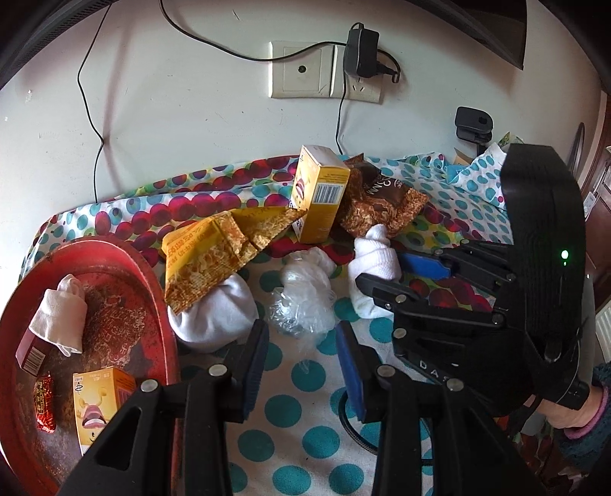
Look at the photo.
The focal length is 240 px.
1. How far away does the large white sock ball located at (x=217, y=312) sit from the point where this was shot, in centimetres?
Roughly 13.8 centimetres.
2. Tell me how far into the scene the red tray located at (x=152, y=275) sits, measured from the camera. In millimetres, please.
Roughly 158 millimetres.
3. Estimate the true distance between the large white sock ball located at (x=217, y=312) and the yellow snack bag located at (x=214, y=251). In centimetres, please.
Roughly 4.0 centimetres.
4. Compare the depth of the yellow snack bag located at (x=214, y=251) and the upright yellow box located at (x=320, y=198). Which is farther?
The upright yellow box.
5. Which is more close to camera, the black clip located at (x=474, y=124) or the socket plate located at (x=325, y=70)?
The socket plate.
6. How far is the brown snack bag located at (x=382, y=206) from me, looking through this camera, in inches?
Roughly 8.7 inches.
